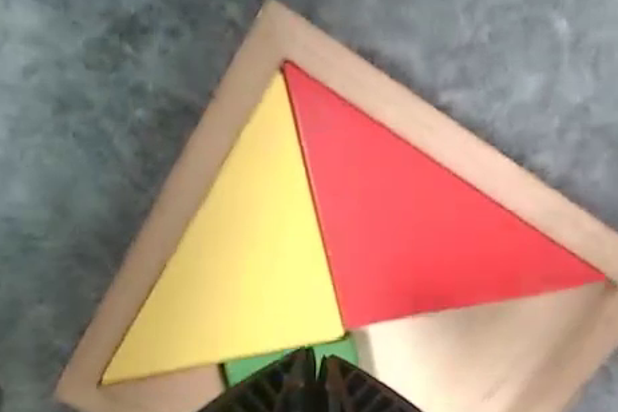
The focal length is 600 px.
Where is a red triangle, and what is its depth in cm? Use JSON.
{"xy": [418, 241], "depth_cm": 15.3}
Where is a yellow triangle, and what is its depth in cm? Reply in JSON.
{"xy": [245, 286], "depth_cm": 15.7}
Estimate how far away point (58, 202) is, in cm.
15.8
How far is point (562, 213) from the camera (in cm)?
15.0
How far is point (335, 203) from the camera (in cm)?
15.1
